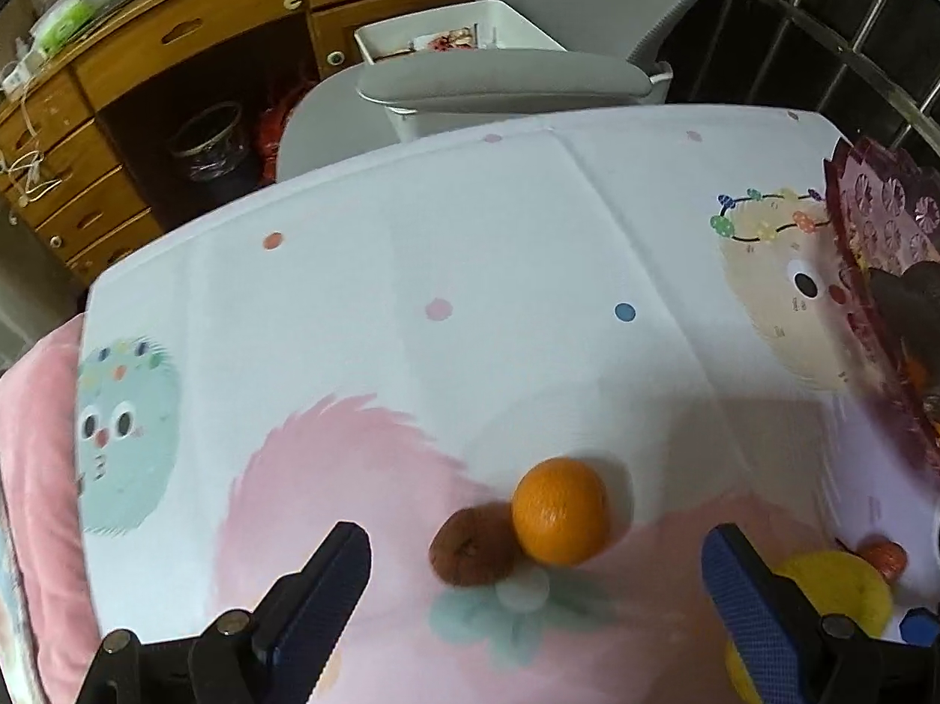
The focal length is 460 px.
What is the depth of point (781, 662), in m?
0.067
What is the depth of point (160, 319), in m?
0.200
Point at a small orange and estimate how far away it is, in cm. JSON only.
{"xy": [560, 500], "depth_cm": 15.2}
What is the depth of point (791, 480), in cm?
19.8
